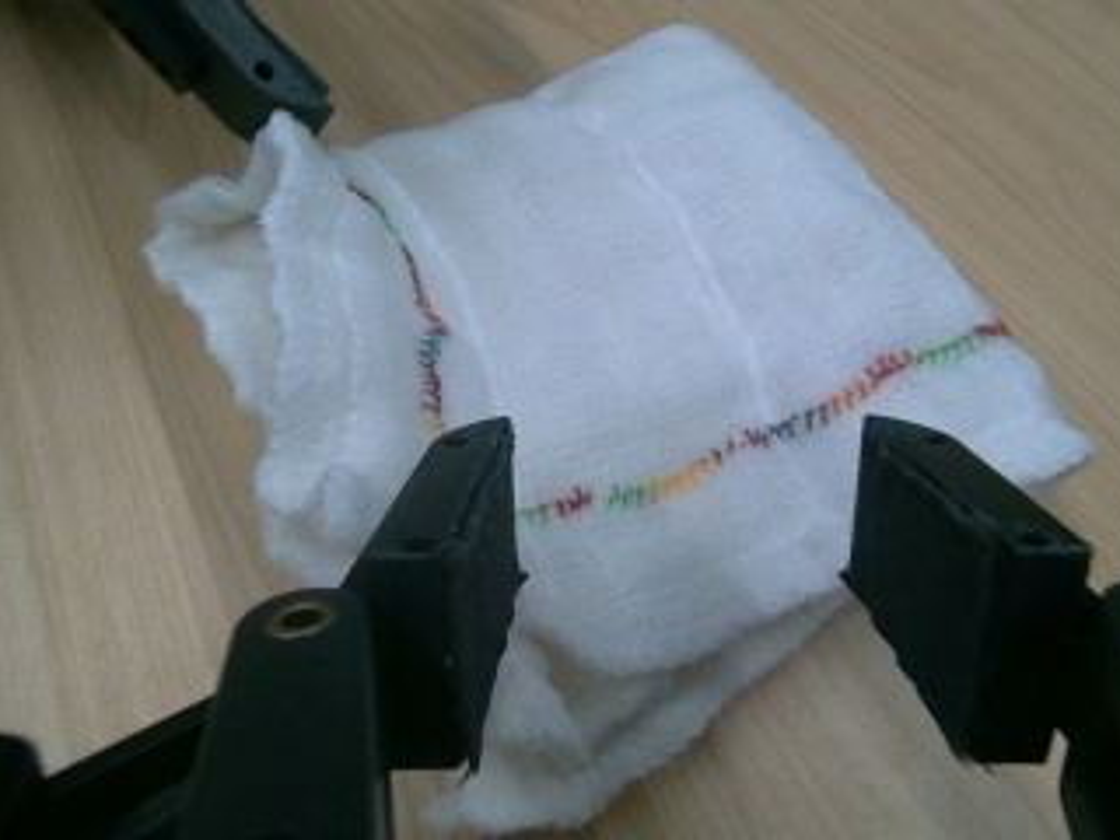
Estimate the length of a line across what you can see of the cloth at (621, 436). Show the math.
Physical size ≈ 13.0 cm
Edges: (403, 135), (781, 656)
Size in pixels = √((781 − 403)² + (656 − 135)²) = 644 px
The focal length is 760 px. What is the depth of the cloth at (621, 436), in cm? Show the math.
Distance = focal length × physical size ÷ size in pixels = 760 × 13.0 ÷ 644 = 15.3 cm
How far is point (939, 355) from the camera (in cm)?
14.0
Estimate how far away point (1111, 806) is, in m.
0.060
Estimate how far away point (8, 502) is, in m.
0.138
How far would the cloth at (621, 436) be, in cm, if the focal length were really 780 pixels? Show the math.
Distance = focal length × physical size ÷ size in pixels = 780 × 13.0 ÷ 644 = 15.7 cm
